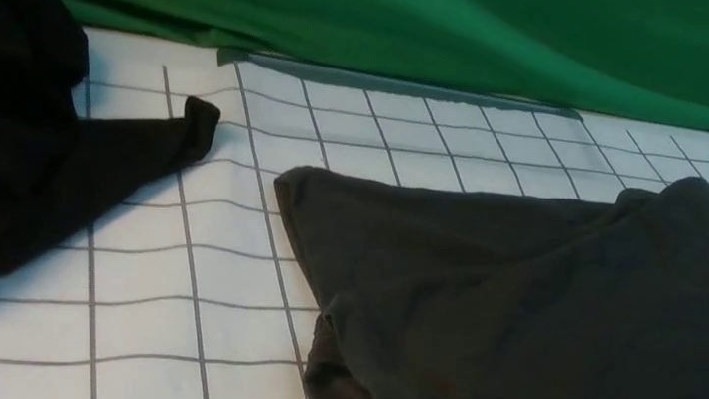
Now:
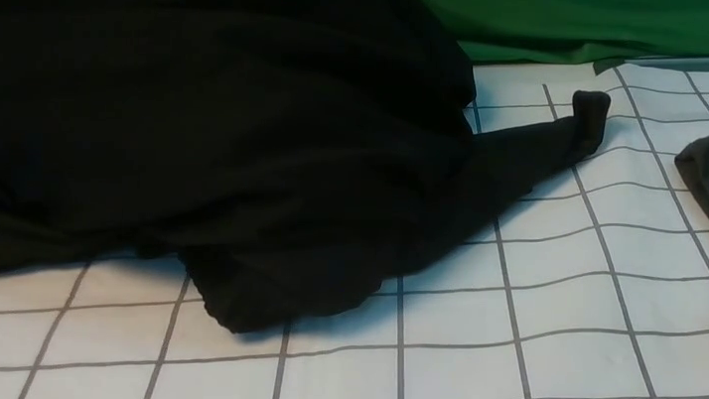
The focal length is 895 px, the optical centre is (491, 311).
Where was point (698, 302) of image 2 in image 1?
[267, 332]
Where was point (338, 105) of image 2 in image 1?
out of view
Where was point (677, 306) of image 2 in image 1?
[247, 335]
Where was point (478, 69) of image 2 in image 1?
[95, 37]
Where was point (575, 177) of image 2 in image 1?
[178, 184]
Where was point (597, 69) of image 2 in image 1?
[220, 59]
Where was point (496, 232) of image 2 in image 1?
[89, 238]
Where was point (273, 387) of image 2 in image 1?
out of view
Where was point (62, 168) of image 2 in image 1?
out of view
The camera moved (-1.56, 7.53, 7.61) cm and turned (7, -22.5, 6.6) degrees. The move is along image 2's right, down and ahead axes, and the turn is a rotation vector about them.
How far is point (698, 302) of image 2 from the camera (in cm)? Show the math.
In image 1: (267, 332)
Lens distortion: small
With the camera's turn undone = (267, 332) rotated by (-7, 22.5, -6.6) degrees = (633, 447)
Parallax in y = 447 - 302 = 145 px
Pixels from centre = 447 - 311 = 136 px
Depth = (focal length * move down - pixels from centre * move ahead) / parallax = (895 * 7.53 - 136 * 7.61) / 145 = (6739.35 - 1034.96) / 145 = 5704.39 / 145 = 39.3 cm
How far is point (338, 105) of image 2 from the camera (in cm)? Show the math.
In image 1: out of view, so can't triangulate
Depth by eye ≈ 39.7 cm
